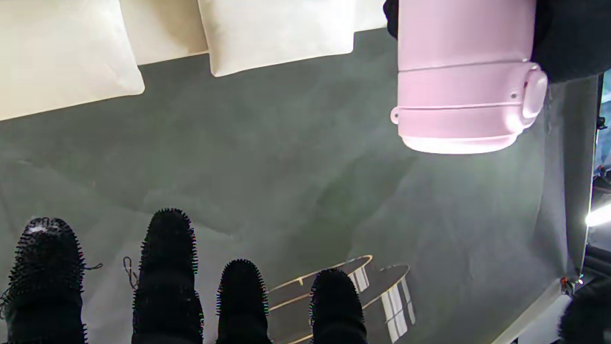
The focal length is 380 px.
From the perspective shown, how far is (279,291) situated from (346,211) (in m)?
0.22

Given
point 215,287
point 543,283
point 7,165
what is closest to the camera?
point 7,165

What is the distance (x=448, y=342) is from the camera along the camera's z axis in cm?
103.2

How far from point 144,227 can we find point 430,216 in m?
0.70

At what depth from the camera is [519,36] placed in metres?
0.21

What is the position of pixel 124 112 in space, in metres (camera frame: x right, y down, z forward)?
(-0.275, -0.091, 0.539)

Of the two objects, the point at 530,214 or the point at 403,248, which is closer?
the point at 403,248

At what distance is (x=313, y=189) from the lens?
78.8 centimetres

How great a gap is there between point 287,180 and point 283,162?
0.04 metres

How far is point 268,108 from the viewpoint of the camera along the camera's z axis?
0.71 m

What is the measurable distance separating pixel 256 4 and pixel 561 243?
4.309 feet

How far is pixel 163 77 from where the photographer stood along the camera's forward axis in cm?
57.3

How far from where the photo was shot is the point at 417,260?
0.97 meters

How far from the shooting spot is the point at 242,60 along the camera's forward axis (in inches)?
25.83

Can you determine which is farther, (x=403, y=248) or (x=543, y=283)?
(x=543, y=283)

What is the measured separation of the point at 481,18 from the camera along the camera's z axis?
202mm

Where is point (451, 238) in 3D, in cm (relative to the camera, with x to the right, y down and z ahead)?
(37.0, 17.4, 104.1)

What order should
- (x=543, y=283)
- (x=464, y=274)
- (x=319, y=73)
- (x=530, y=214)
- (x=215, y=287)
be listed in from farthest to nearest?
(x=543, y=283) > (x=530, y=214) > (x=464, y=274) > (x=319, y=73) > (x=215, y=287)

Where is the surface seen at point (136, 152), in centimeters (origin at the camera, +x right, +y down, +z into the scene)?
(-26.4, -3.2, 55.5)

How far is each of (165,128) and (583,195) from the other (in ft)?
4.71

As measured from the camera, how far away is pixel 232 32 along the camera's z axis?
634 millimetres

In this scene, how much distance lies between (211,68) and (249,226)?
0.30 metres

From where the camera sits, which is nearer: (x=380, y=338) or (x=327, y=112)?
(x=327, y=112)
